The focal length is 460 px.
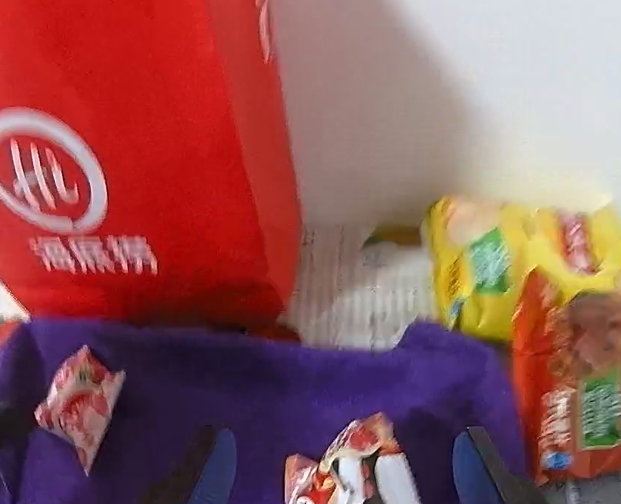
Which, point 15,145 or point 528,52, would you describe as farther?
point 528,52

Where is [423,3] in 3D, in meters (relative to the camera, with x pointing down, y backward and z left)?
(-0.158, -0.249, -0.066)

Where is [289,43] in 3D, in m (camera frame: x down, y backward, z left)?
(-0.137, -0.277, 0.015)

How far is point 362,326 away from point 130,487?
19.0cm

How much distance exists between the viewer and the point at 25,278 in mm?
290

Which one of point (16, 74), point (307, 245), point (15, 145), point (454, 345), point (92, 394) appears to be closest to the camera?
point (16, 74)

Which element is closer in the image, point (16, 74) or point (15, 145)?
point (16, 74)

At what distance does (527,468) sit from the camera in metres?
0.202

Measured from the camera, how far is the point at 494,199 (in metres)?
0.318

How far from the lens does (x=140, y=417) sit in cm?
26.4

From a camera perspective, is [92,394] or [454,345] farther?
[92,394]

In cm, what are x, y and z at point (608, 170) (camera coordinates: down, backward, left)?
(-7.7, -31.5, -24.3)

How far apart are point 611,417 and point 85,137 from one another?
1.005ft

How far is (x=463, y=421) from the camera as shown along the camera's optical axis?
220 millimetres

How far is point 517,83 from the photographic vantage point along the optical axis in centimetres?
27.9

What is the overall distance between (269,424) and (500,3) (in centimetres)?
29.8

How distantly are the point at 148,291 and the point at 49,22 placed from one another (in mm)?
180

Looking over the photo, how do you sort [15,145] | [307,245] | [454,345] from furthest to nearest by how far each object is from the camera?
1. [307,245]
2. [454,345]
3. [15,145]

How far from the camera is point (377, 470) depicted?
17.6 cm

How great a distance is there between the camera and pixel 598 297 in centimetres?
22.6

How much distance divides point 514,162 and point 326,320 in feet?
0.626

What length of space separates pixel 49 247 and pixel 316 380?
0.189 metres

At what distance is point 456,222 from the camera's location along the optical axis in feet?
0.990
